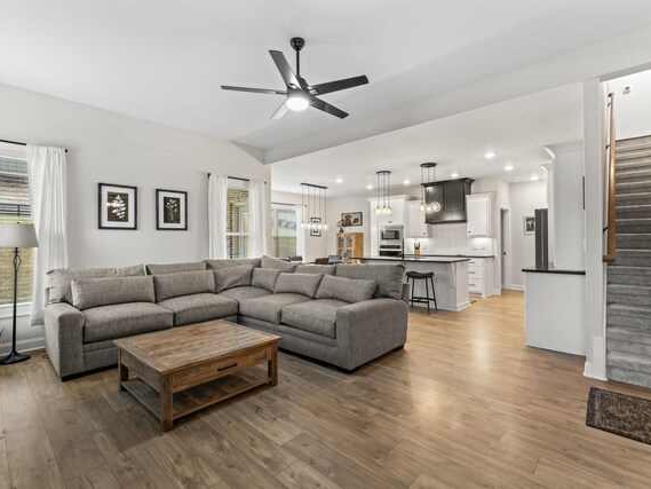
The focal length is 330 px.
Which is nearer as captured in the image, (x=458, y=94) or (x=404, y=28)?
(x=404, y=28)

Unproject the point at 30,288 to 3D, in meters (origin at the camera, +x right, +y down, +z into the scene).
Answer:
(-3.51, 0.52, 4.02)

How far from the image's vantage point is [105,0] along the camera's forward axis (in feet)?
8.08

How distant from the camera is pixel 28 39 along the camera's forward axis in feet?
9.71

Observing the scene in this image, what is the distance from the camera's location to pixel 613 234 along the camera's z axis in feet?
9.99

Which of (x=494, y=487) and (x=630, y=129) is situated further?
(x=630, y=129)

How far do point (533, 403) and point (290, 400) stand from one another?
6.17 ft

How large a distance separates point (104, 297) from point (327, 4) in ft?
11.8

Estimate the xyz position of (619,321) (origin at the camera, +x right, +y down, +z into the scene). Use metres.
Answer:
(2.97, 0.77, 3.17)

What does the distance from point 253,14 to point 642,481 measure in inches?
152

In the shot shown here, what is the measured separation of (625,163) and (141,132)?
746cm

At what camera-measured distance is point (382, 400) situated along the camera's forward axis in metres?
2.54

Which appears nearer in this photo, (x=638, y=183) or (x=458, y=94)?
(x=458, y=94)

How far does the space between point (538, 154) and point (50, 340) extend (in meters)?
7.15

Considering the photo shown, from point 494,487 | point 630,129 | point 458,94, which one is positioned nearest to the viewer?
point 494,487

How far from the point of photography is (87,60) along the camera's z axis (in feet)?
10.7

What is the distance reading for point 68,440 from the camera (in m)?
2.11

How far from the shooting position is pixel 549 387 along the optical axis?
2686 millimetres

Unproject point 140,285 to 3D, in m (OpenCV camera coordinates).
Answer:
(-2.20, 0.49, 3.97)

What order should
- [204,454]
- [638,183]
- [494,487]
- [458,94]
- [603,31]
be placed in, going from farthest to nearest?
[638,183], [458,94], [603,31], [204,454], [494,487]

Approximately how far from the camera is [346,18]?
259 cm

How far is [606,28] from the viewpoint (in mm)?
2631

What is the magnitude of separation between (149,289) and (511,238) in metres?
7.87
